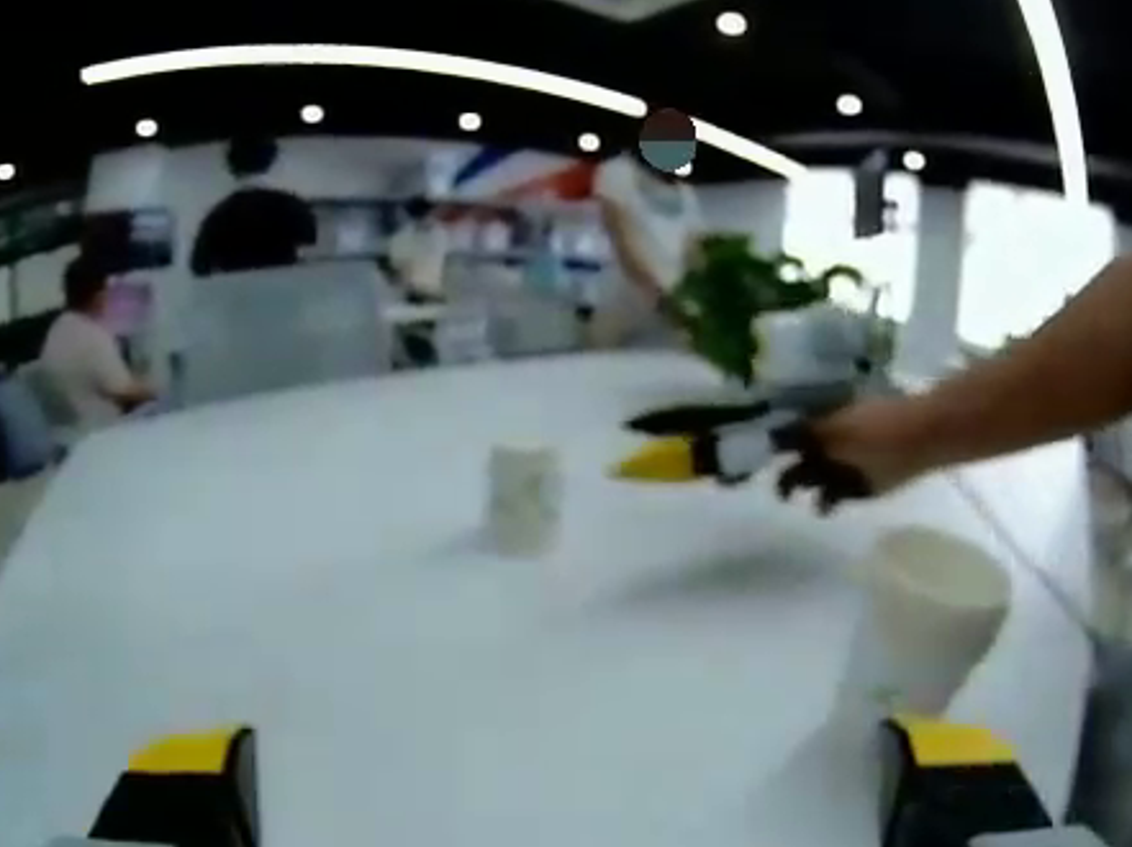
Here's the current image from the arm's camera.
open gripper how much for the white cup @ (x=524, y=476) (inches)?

2.1 in

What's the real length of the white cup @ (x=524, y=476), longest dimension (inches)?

3.2 in

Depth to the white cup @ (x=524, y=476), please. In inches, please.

15.6 in

